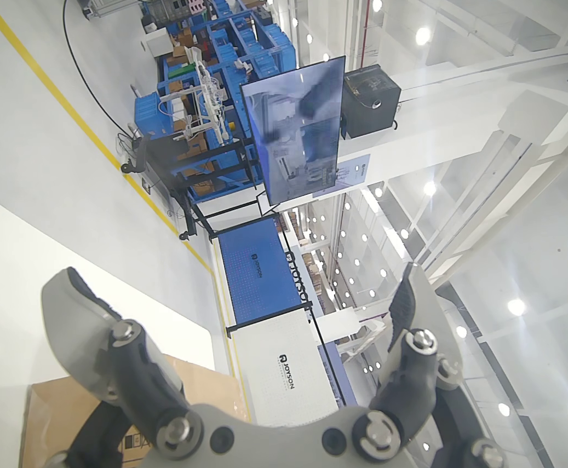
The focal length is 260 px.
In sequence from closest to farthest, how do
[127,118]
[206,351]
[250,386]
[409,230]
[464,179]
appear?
[206,351] < [127,118] < [250,386] < [464,179] < [409,230]

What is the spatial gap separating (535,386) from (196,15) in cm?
891.2

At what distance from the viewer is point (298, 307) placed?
335.9cm

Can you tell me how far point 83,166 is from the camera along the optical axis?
156.9cm

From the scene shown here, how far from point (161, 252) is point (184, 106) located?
2.223 metres

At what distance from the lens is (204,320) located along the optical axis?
2.737 m

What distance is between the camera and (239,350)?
3.174m

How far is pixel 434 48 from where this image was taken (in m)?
4.169

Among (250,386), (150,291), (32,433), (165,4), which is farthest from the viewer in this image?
(165,4)

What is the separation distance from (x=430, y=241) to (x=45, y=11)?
6438mm

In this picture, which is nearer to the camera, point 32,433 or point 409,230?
point 32,433

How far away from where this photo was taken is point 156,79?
13.019 feet

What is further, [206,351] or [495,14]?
[495,14]

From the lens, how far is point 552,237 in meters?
4.098

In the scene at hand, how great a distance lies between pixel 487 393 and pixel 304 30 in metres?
8.834

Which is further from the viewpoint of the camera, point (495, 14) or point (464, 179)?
point (464, 179)

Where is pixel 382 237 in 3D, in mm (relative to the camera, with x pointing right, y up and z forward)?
(2262, -78, 6071)

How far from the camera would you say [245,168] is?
2.748 metres

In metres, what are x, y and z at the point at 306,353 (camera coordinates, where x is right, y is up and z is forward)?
(0.269, -1.429, 3.016)

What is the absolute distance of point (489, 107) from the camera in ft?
11.644

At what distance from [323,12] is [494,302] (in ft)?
22.385

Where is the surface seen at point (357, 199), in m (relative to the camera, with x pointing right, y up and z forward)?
(1.721, 0.804, 6.249)

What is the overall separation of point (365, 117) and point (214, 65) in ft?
7.512
